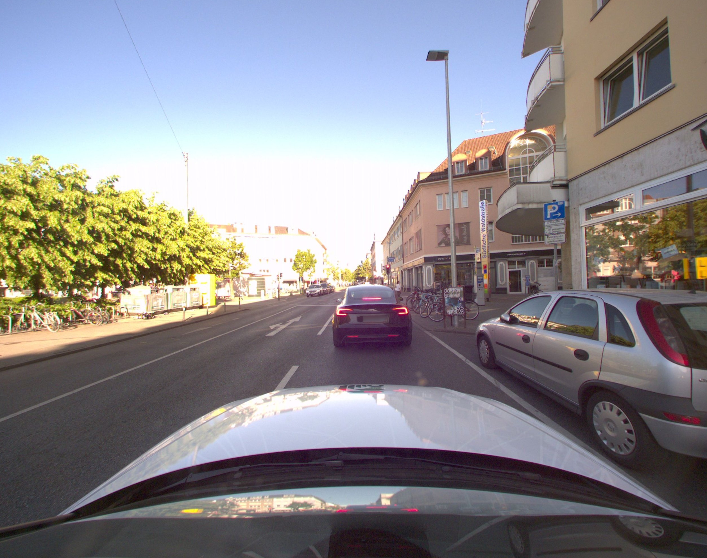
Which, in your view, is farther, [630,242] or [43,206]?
[43,206]

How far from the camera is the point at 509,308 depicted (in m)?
4.11

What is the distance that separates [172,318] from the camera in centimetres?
1426

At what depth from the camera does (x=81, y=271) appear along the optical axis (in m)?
12.8

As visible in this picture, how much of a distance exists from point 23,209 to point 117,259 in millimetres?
4386

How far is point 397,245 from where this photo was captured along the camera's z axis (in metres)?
44.7

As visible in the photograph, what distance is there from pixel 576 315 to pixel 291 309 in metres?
15.2

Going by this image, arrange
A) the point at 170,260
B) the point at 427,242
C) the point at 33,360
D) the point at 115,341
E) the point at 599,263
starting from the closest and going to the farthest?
the point at 33,360 < the point at 599,263 < the point at 115,341 < the point at 170,260 < the point at 427,242

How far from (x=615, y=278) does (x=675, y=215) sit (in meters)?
7.86

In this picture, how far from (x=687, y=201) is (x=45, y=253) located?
19.7 meters

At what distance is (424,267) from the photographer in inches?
1073

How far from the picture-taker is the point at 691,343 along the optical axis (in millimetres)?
2049

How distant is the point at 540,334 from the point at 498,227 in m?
10.2

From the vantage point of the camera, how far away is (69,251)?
38.7 ft

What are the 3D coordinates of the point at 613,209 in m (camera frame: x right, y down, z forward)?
(7.78, -2.05, 8.09)

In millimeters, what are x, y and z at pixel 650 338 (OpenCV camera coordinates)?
(2300, 459, 2087)

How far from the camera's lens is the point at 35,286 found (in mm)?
11434

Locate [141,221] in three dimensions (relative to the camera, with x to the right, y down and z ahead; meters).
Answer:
(-11.52, -3.11, 15.18)

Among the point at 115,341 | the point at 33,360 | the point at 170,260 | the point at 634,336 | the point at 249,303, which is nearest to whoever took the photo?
the point at 634,336

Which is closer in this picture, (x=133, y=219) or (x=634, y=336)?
(x=634, y=336)

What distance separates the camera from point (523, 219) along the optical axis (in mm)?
10380

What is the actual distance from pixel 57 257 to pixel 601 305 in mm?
17117

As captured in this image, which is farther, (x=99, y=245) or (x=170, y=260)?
(x=170, y=260)
